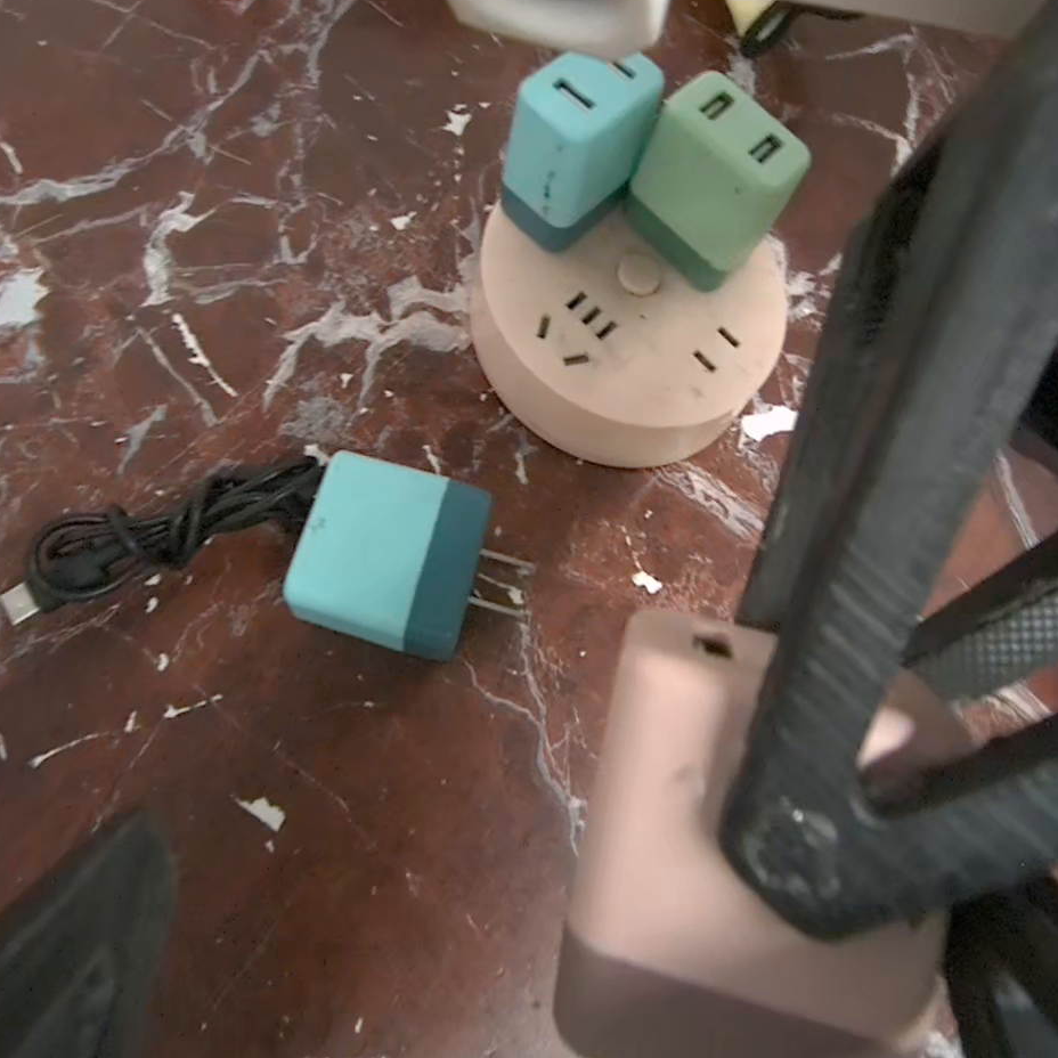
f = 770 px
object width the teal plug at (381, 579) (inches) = 1.8
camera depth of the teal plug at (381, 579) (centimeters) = 19.2
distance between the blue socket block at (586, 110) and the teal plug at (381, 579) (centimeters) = 12.8
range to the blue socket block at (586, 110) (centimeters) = 20.8
